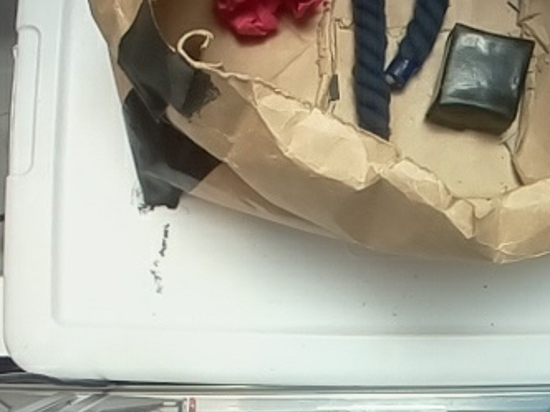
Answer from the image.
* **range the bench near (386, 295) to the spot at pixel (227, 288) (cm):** 8.2
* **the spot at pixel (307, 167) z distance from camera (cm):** 17.9
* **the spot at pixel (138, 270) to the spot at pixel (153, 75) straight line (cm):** 13.0
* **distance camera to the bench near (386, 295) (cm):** 27.8
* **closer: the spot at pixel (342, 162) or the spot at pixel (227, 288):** spot at pixel (342, 162)
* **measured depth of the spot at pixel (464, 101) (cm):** 27.1
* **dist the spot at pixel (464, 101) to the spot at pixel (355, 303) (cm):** 11.6
